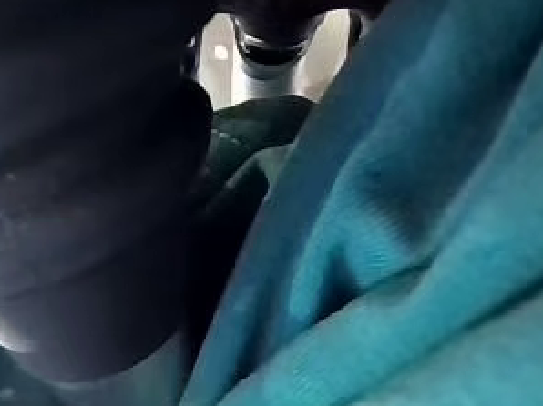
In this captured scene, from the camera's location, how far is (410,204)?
6.8 cm

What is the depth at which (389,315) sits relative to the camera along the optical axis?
0.064m

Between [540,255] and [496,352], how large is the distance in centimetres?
1.0

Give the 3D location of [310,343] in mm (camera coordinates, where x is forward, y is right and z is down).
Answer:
(66, 5, 16)

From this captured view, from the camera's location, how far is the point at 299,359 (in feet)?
0.215

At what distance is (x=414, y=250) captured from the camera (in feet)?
0.221

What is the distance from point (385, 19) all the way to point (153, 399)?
0.183 ft

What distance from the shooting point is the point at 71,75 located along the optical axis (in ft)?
0.170

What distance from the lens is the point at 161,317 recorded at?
6.7 centimetres

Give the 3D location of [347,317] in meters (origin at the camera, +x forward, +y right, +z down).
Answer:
(0.066, 0.009, 0.013)

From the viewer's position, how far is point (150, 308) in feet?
0.212

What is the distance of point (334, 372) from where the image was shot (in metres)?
0.064

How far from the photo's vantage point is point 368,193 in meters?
0.068

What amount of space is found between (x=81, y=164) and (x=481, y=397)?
0.151ft

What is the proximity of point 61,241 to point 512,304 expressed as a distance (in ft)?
0.154

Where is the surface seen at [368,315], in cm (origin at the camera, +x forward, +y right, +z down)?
(6.5, 1.1, 1.3)
